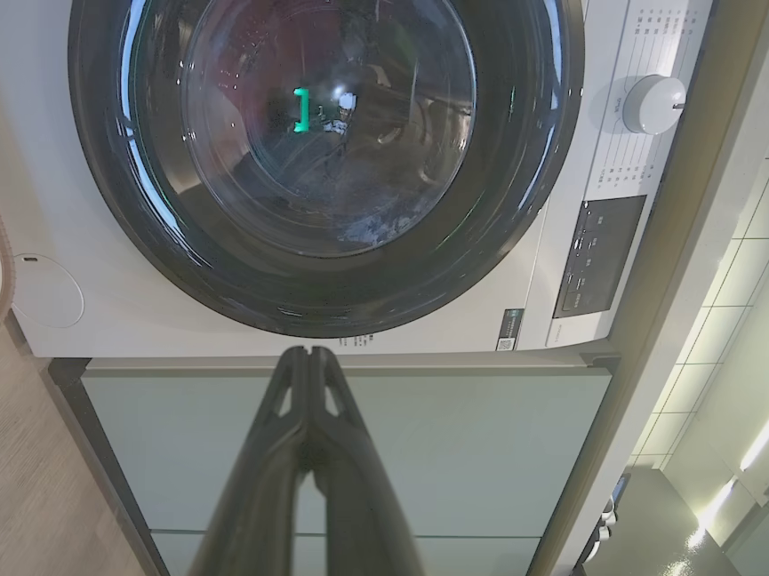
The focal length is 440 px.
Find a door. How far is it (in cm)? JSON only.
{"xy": [323, 293], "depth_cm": 50.2}
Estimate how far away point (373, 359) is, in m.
0.601
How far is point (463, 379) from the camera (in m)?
0.596
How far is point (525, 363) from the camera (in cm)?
59.4
